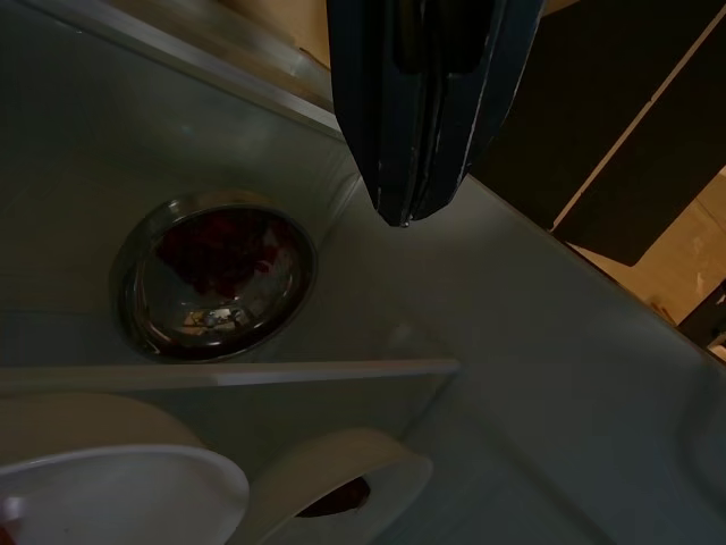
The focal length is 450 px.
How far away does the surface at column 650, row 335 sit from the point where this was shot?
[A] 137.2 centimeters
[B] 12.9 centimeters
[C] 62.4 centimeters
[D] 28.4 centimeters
[D] 28.4 centimeters
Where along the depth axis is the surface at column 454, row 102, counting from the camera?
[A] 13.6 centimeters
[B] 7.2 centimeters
[B] 7.2 centimeters
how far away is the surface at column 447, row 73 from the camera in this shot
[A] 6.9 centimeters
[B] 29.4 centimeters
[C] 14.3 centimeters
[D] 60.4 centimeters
[A] 6.9 centimeters
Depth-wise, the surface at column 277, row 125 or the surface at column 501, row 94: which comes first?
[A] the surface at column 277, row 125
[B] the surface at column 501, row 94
[B] the surface at column 501, row 94
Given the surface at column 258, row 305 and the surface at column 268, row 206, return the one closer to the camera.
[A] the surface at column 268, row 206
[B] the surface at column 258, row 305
[A] the surface at column 268, row 206
